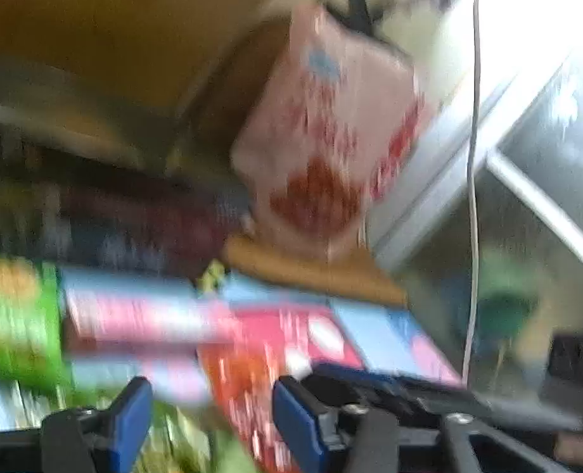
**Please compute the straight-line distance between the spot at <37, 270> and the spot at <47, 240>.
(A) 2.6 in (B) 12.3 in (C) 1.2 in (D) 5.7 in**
C

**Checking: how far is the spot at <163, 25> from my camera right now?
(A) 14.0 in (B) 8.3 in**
A

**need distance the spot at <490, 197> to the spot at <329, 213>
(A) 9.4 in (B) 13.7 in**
B

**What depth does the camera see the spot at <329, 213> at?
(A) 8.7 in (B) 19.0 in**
B

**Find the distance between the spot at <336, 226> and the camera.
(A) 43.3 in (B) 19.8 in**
B

